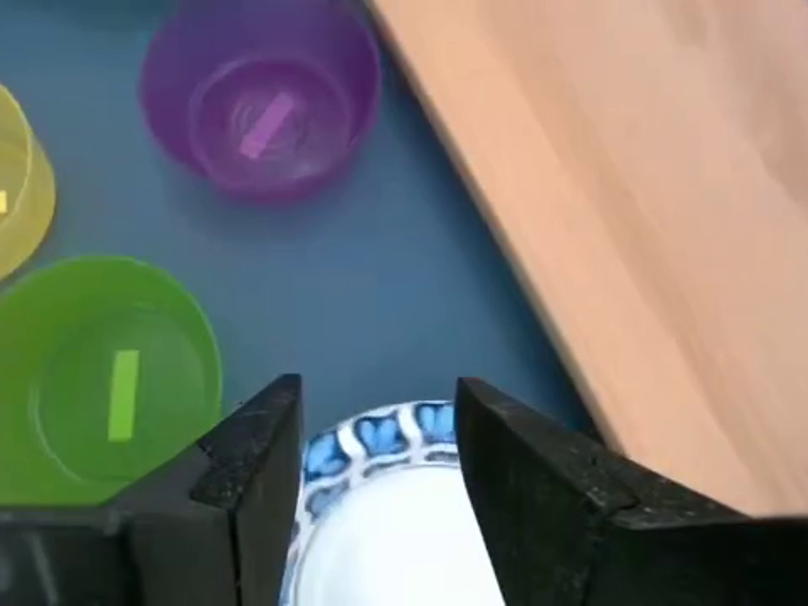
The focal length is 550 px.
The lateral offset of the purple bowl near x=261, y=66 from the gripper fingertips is 1.8 inches to the left.
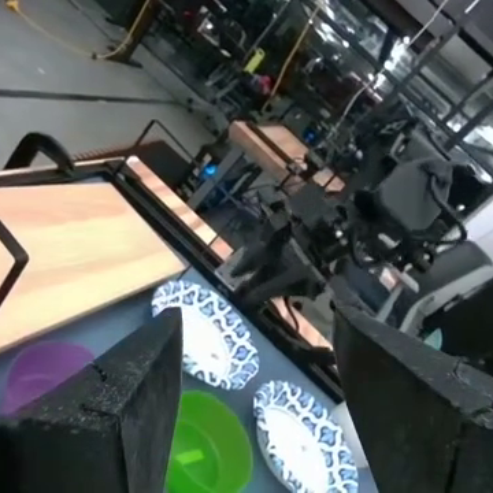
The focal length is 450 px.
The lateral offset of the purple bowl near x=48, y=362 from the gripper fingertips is 7.2 inches to the left.
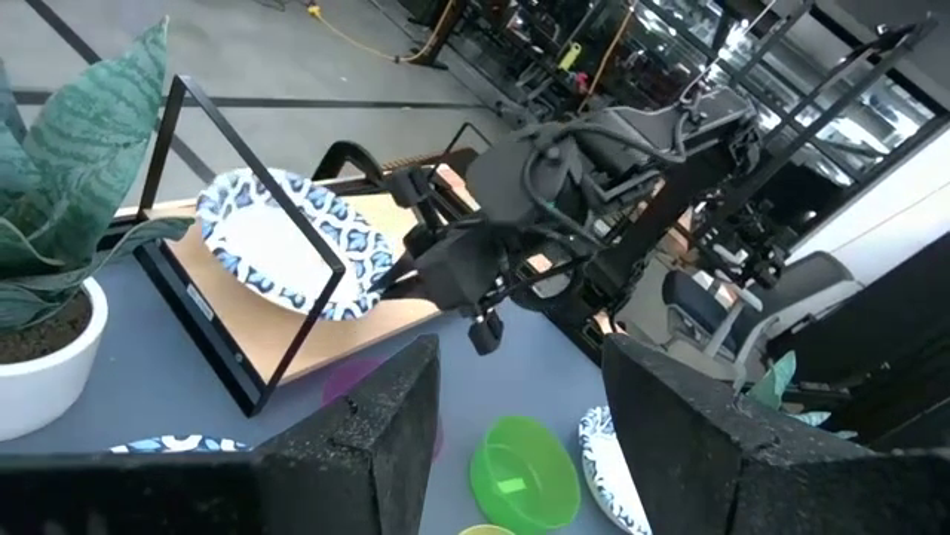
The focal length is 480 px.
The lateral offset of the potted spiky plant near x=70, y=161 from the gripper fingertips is 9.1 inches to the left.
